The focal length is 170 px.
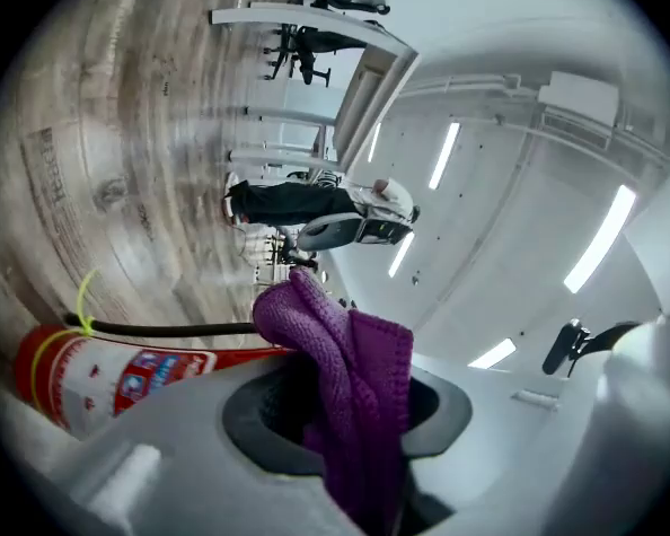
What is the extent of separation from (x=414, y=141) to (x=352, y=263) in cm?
442.9

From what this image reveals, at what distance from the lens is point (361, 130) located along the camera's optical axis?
715 millimetres

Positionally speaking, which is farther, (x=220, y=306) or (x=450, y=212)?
(x=450, y=212)

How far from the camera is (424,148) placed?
3.480 m

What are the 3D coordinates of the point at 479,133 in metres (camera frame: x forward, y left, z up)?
(2.066, -2.700, 2.548)

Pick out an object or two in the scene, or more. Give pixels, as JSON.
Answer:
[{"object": "extinguisher", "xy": [120, 369]}]

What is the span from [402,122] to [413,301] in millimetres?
5103

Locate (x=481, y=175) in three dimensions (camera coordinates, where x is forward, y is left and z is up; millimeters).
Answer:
(2286, -2660, 1706)

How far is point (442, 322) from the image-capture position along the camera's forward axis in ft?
10.144

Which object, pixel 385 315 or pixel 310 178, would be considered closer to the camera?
pixel 310 178

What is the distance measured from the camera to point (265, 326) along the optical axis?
3.45 inches

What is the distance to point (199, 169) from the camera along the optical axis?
0.510m

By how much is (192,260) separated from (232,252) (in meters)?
0.571

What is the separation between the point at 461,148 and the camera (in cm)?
253.6

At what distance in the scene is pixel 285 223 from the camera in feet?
3.789

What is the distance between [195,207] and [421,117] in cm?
551.3

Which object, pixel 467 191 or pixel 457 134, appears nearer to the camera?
pixel 457 134

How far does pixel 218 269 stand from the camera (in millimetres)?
827
